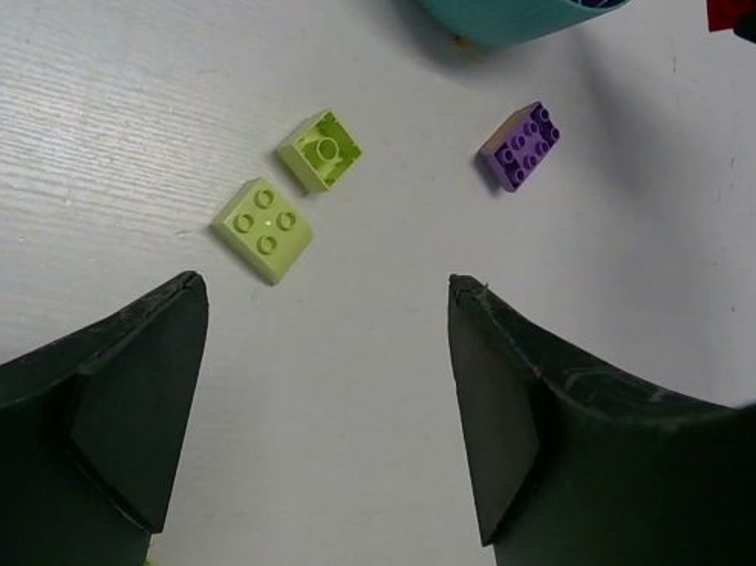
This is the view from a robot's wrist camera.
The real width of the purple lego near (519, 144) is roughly 3 centimetres.
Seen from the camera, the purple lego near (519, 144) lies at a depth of 39 centimetres.
